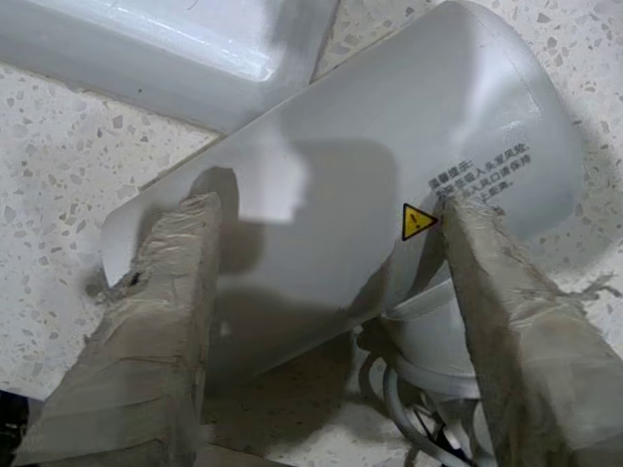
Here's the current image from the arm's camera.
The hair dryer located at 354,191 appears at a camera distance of 139 mm.
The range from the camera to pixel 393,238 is 141 mm.
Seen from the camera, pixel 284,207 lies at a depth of 141 mm.
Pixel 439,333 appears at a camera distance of 166 mm.
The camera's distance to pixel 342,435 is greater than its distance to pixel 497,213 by 89 mm.
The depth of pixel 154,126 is 189 mm.
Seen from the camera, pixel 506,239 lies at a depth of 121 mm.
